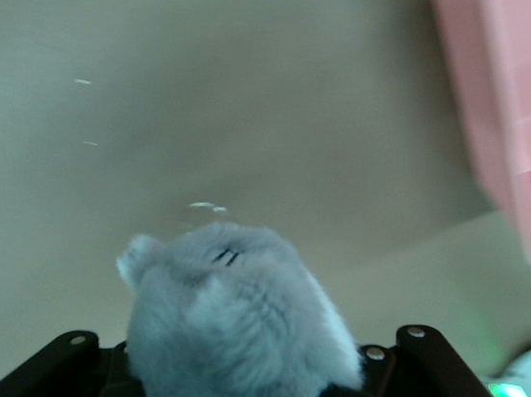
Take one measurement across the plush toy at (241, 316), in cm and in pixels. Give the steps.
Physical size ≈ 6.7 cm
Endpoints: (128, 330), (333, 305)
Size in pixels = √((333 − 128)² + (330 − 305)²) = 207 px
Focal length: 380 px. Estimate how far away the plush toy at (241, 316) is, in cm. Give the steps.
Depth = focal length × physical size ÷ size in pixels = 380 × 6.7 ÷ 207 = 12.3 cm
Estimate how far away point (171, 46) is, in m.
0.304
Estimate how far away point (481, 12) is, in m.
0.219
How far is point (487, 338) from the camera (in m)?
0.487
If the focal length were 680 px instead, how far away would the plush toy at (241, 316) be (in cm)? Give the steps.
Depth = focal length × physical size ÷ size in pixels = 680 × 6.7 ÷ 207 = 22.0 cm
